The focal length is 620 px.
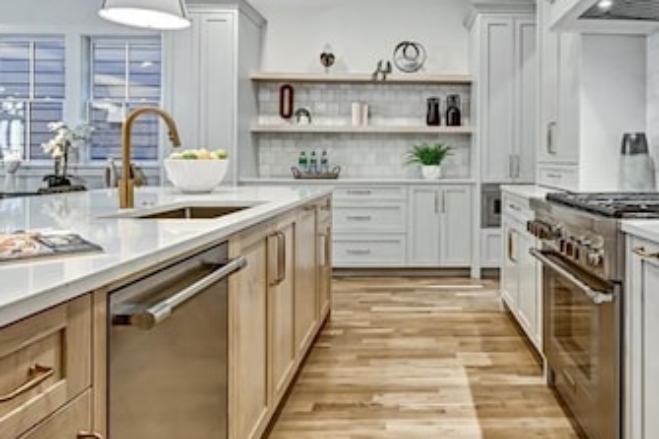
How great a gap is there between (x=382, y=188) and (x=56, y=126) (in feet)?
10.1

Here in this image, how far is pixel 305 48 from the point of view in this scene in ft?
19.6

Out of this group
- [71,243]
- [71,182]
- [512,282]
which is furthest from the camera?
[71,182]

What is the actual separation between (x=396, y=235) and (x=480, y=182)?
0.89 m

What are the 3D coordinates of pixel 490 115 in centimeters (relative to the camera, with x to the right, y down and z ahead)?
(141, -91, 524)

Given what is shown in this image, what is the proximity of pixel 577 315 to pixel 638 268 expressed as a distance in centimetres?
56

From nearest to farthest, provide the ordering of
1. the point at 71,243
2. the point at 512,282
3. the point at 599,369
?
the point at 71,243, the point at 599,369, the point at 512,282

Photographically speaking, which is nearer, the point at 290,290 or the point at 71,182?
the point at 290,290

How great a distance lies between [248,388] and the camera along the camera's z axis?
207cm

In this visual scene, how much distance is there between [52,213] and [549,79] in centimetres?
279

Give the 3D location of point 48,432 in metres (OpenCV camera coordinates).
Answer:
(-0.39, 0.30, 1.00)

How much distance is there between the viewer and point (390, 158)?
6023 millimetres

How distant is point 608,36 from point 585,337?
167cm

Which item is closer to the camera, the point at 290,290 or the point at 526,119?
the point at 290,290

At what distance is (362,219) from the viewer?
559 cm

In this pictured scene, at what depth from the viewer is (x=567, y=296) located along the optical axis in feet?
7.58

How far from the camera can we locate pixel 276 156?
613cm

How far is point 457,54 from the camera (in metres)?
5.81

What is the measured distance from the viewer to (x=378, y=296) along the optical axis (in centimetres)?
480

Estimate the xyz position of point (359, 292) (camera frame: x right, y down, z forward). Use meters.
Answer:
(0.25, 0.56, 4.96)

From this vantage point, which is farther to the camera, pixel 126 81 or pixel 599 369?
pixel 126 81

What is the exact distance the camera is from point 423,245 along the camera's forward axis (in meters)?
5.51

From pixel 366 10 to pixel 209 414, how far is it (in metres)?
4.95
